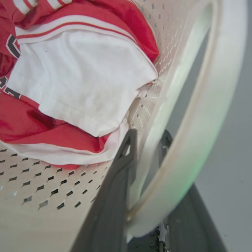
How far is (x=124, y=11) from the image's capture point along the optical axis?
7.73 inches

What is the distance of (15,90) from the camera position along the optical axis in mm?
199

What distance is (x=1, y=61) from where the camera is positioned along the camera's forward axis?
23.9 centimetres

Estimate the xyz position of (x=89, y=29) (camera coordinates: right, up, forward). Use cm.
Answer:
(-3.9, 10.4, 18.8)

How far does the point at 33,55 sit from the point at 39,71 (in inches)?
0.76

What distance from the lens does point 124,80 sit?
20.5 centimetres

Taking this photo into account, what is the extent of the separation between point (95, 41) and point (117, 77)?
4.4 centimetres

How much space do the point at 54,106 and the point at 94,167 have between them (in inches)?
3.28

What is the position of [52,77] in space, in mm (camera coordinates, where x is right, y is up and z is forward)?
(-80, 54, 197)

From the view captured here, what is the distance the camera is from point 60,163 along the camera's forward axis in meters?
0.207

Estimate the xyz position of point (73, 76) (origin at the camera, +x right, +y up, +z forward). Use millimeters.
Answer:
(-57, 56, 199)

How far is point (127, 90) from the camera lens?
21.0 centimetres

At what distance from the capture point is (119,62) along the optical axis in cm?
19.6

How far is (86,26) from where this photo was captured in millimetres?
189

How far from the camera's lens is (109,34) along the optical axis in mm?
187

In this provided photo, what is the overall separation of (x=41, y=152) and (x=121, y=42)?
15.5 cm

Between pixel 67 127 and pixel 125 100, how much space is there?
0.076 meters
